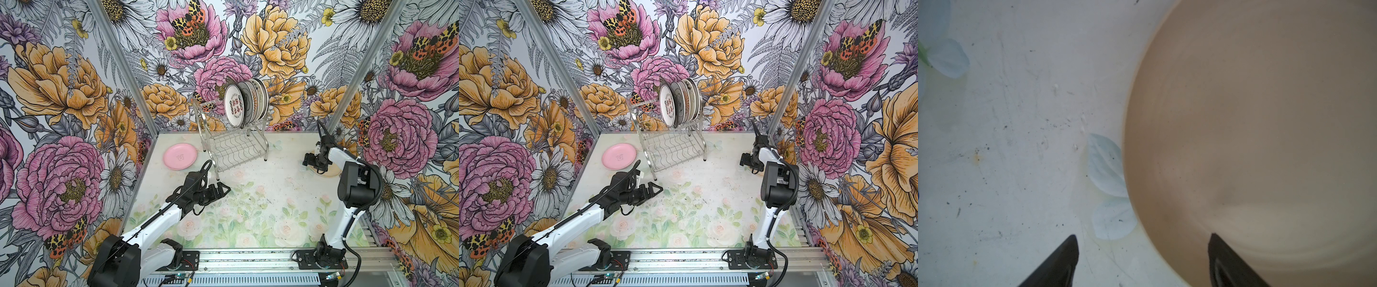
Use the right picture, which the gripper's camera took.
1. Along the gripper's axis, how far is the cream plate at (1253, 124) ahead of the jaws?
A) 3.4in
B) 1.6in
B
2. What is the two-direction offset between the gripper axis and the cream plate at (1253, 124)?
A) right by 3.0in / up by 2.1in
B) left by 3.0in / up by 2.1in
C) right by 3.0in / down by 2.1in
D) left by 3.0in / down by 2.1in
A
